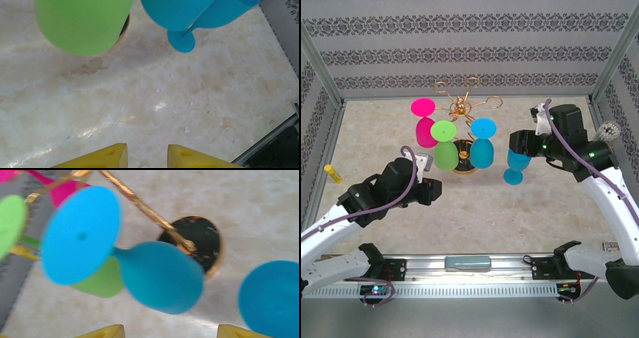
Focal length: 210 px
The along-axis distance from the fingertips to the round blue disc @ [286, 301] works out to 0.112 metres.
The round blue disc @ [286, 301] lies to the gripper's right.
